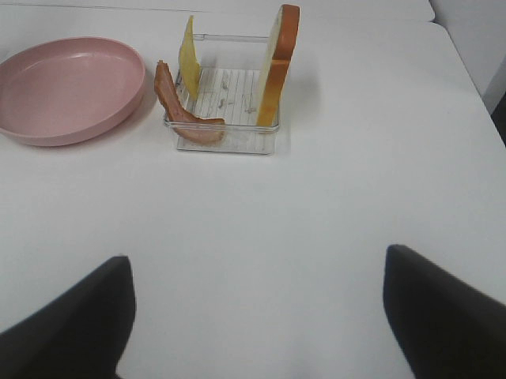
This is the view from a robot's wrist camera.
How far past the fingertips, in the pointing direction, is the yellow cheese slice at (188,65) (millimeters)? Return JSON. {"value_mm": 442}
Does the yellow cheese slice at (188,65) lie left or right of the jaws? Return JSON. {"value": "left"}
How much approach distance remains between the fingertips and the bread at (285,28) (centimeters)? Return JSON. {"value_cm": 35.2}
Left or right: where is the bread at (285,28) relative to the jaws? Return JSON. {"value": "right"}
